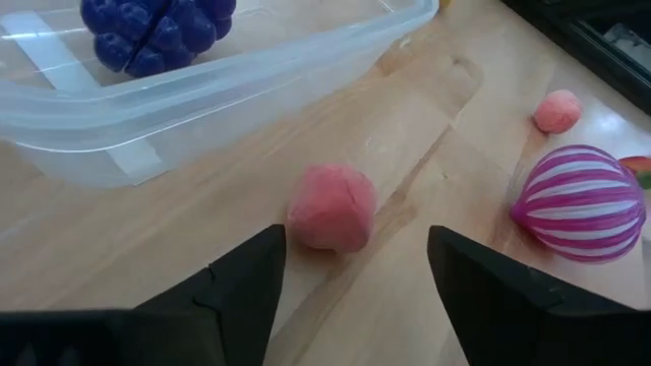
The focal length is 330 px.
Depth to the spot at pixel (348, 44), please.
109 millimeters

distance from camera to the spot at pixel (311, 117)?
151 millimeters

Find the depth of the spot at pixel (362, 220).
110 millimeters

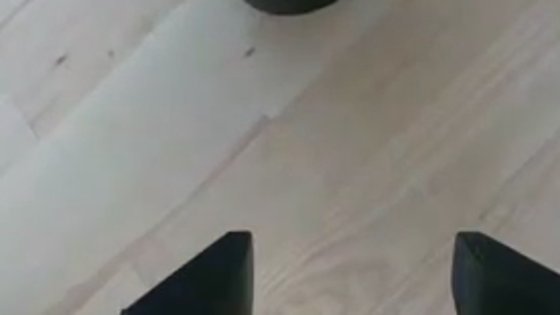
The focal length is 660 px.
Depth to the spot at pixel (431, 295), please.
244 millimeters

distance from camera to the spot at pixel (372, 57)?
287 millimeters

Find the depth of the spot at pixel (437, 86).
271 millimeters

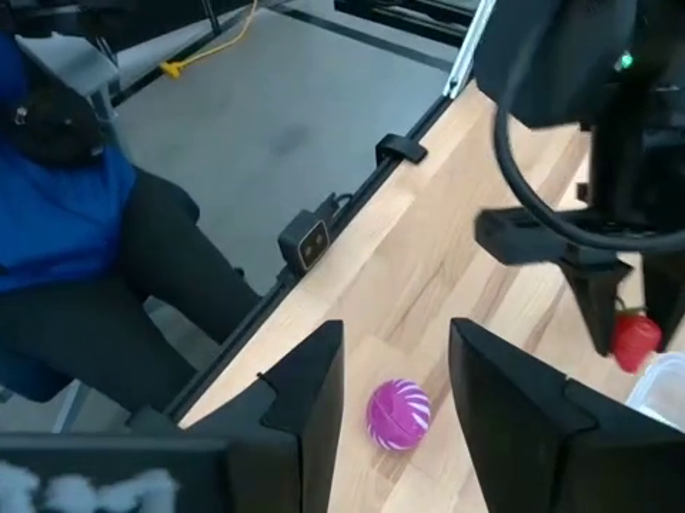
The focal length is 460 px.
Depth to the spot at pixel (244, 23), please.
2346 millimeters

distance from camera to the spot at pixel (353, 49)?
2145 millimeters

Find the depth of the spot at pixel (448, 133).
593 millimeters

